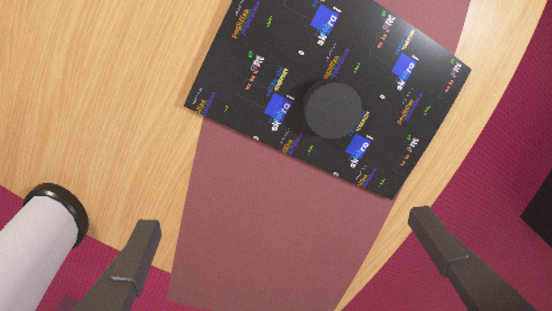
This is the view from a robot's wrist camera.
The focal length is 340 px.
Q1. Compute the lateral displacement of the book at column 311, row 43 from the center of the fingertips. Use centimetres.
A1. Maybe 4.2 centimetres to the right.

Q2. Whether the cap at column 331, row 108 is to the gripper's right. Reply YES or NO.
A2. YES

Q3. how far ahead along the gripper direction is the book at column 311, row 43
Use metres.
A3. Approximately 0.215 metres.

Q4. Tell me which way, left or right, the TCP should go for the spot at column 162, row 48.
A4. Going by the photo, left.

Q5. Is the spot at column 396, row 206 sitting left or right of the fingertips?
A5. Right, as far as I can tell.

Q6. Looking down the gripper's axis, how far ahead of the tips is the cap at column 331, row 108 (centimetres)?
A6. 19.6 centimetres or so.

